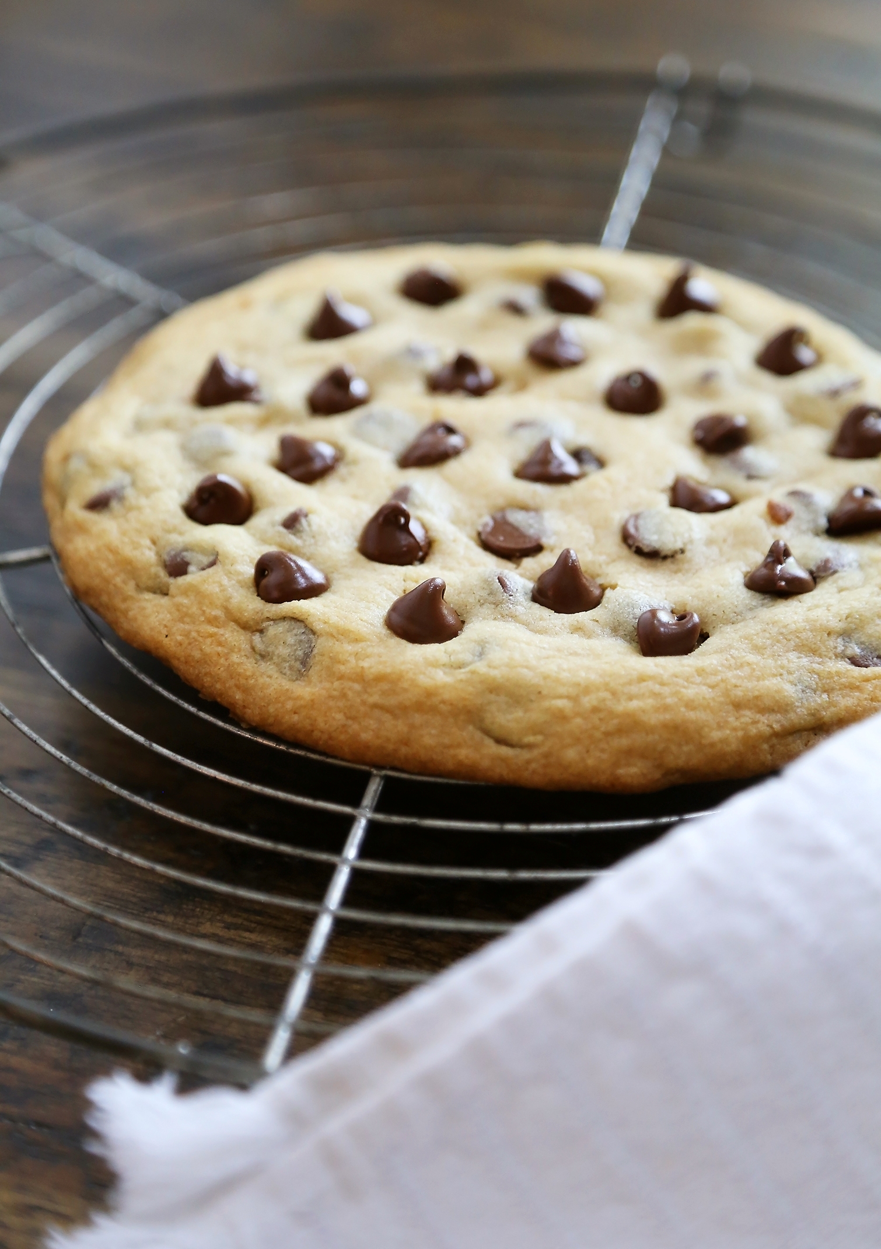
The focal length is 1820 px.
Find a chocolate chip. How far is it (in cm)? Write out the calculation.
Position in the image: (425, 614)
Opposite edges: (385, 614), (458, 616)
Apparent size = √((458 - 385)² + (616 - 614)²) = 73 px
Real size ≈ 1.0 cm
Distance from the camera = focal length × real size / apparent size = 1820 × 1.0 / 73 = 24.9 cm
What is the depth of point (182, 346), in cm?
31.0
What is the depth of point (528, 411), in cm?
29.3
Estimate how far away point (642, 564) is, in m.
0.267
